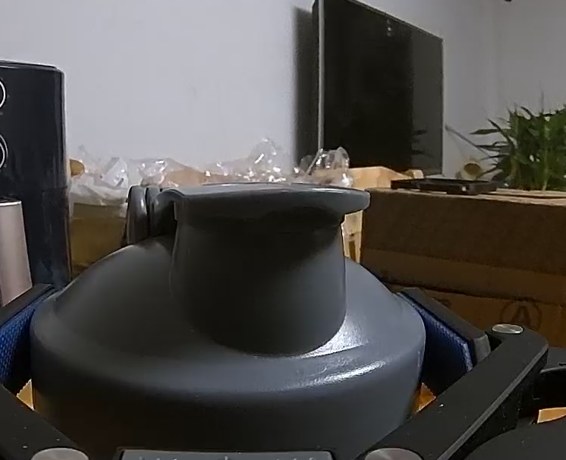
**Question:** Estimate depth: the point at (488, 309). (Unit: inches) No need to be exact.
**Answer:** 19 inches

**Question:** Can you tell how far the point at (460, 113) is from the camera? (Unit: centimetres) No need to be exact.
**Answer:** 263 centimetres

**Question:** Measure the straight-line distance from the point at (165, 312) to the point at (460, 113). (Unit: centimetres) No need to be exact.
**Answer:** 275 centimetres

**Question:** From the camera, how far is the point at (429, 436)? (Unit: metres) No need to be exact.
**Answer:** 0.07 metres

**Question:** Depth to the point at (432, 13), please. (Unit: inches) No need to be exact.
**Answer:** 91 inches

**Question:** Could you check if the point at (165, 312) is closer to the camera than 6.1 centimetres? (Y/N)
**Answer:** N

